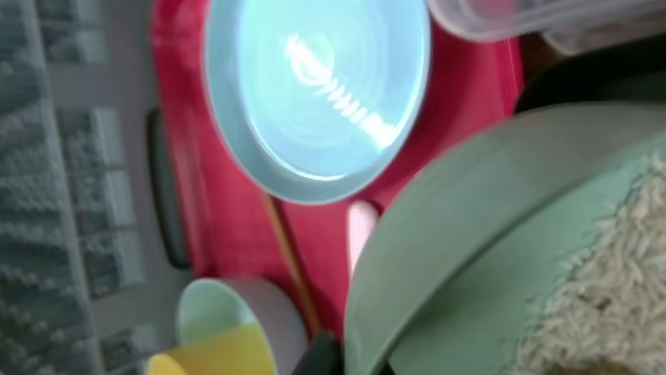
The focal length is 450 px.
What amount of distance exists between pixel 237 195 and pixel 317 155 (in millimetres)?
101

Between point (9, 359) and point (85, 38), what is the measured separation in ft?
1.717

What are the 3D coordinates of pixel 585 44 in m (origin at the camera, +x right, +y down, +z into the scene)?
(0.105, -0.059, 0.183)

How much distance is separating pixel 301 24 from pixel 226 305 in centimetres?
22.9

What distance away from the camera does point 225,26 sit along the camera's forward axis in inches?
12.71

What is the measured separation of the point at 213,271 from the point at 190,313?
49 mm

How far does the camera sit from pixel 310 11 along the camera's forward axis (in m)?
0.284

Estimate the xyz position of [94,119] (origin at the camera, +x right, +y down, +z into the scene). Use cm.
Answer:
(-19.3, -5.5, 36.7)

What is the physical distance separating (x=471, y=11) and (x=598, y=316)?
0.103 metres

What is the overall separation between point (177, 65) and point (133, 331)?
0.232 m

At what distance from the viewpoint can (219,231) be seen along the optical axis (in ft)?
1.299

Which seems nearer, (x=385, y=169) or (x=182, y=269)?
(x=385, y=169)

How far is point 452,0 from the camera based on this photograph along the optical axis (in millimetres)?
129

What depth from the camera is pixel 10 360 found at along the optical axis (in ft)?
2.079

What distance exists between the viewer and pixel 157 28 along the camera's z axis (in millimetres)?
385

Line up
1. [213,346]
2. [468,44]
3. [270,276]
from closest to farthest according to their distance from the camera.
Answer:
1. [468,44]
2. [213,346]
3. [270,276]

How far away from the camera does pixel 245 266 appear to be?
0.379m

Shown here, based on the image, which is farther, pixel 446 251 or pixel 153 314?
pixel 153 314

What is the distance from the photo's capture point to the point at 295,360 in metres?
0.320

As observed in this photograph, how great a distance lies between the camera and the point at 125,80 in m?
0.382

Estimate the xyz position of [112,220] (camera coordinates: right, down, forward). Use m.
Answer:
(-0.183, 0.028, 0.377)

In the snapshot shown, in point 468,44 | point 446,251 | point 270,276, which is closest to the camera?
point 446,251
